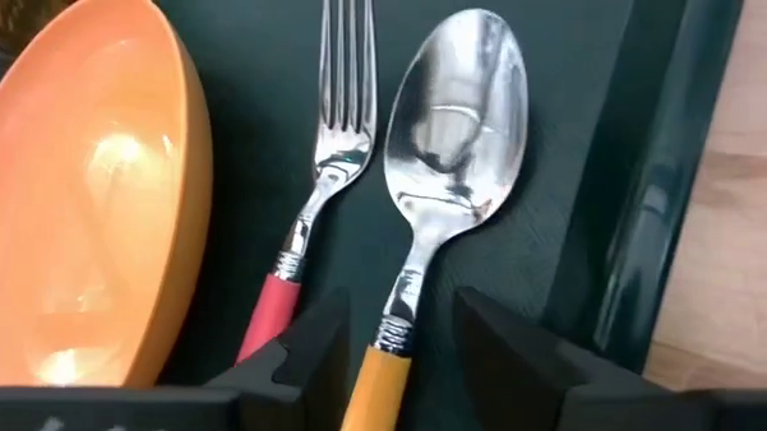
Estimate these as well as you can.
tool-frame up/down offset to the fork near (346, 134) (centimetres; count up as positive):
3.6
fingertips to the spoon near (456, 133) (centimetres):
4.9
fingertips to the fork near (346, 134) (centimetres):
6.8
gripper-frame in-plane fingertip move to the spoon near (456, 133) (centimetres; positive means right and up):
[1.6, 4.1]
